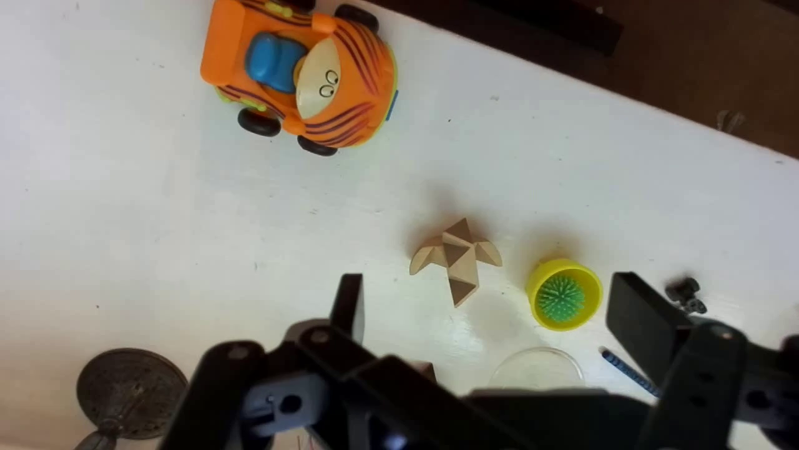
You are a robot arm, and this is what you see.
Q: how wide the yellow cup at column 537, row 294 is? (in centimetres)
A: 5.6cm.
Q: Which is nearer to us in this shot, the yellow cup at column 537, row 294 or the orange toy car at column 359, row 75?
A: The orange toy car.
